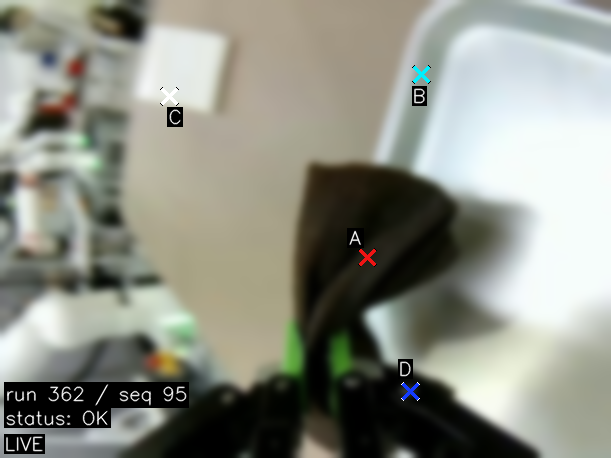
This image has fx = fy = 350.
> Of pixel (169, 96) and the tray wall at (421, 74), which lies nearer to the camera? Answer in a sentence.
Of the tray wall at (421, 74) and pixel (169, 96), the one nearer the lens is the tray wall at (421, 74).
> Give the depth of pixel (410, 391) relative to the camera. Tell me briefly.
Pixel (410, 391) is at a depth of 9.1 cm.
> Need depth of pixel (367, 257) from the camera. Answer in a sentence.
From where the picture was taken, pixel (367, 257) is about 12.2 cm away.
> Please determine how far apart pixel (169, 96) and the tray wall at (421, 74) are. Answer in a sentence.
The real-world distance between pixel (169, 96) and the tray wall at (421, 74) is approximately 36.0 cm.
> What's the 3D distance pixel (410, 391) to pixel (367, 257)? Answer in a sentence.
In the real scene, pixel (410, 391) and pixel (367, 257) are separated by 4.8 cm, point to point.
